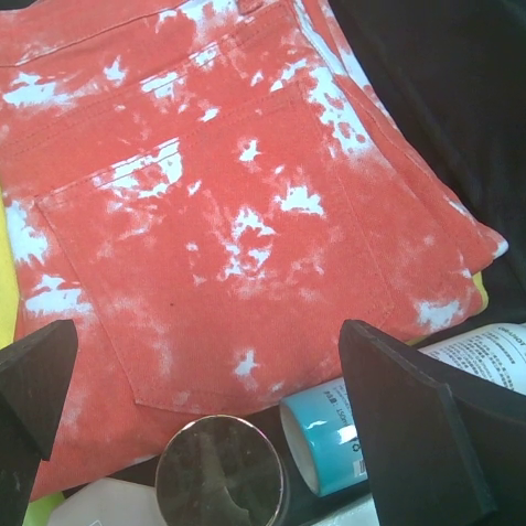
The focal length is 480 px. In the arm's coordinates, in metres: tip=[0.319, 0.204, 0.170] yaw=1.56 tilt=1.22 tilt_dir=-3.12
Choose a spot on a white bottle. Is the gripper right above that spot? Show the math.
White bottle: pixel (522, 355)
Where the gripper would land: (221, 366)
Error right in the picture: about 0.136 m
Error up in the picture: about 0.000 m
Picture right, in the arm's axes = (cos(yaw), sin(yaw)) = (cos(1.56), sin(1.56)) = (0.011, 1.000)
Picture up, in the arm's axes = (-sin(yaw), cos(yaw)) = (-1.000, 0.011)
Move = error right * picture right + error up * picture up = 0.136 * (0.011, 1.000) + 0.000 * (-1.000, 0.011) = (0.001, 0.136) m
Target = tip + move = (0.319, 0.204) + (0.001, 0.136) = (0.320, 0.340) m
Distance to move = sqrt(0.001^2 + 0.136^2) = 0.136 m
Lined up (within 0.02 m)? 0.136 >= 0.02, so no
